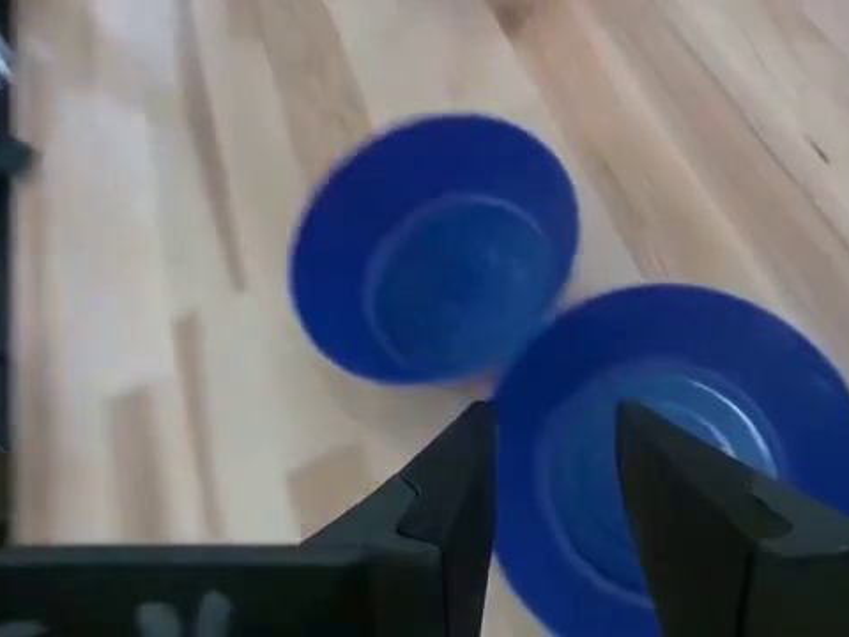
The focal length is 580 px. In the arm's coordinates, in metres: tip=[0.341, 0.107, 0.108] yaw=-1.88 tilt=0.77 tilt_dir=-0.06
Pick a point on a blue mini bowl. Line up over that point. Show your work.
Blue mini bowl: pixel (437, 239)
Where the gripper would land: (601, 485)
Gap right in the picture ≈ -0.070 m
Gap up in the picture ≈ 0.114 m
Picture right, in the arm's axes = (cos(yaw), sin(yaw)) = (cos(-1.88), sin(-1.88)) = (-0.304, -0.953)
Picture up, in the arm's axes = (-sin(yaw), cos(yaw)) = (0.953, -0.304)
Move = gap right × picture right + gap up × picture up = -0.070 × (-0.304, -0.953) + 0.114 × (0.953, -0.304) = (0.130, 0.032) m
Target = tip + move = (0.341, 0.107) + (0.130, 0.032) = (0.471, 0.139) m
Distance to move = √(0.130² + 0.032²) = 0.134 m
Lined up before moving (within 0.02 m)? 0.134 ≥ 0.02, so no
